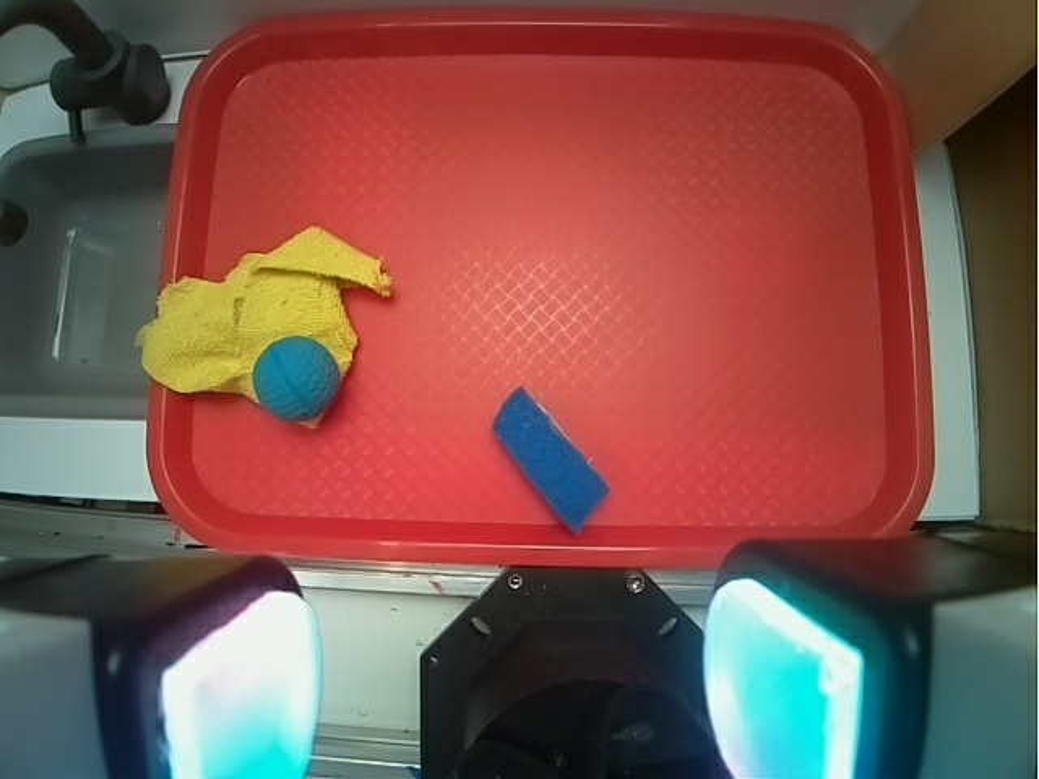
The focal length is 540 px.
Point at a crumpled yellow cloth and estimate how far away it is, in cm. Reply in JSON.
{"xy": [242, 318], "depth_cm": 27.1}
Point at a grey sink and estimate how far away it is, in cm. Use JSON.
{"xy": [73, 278], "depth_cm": 32.5}
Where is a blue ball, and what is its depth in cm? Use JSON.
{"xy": [296, 378], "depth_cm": 24.0}
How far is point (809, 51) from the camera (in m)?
0.29
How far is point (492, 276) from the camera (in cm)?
28.9
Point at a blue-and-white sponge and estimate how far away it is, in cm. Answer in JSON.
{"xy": [549, 456], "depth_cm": 26.3}
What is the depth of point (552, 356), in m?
0.28
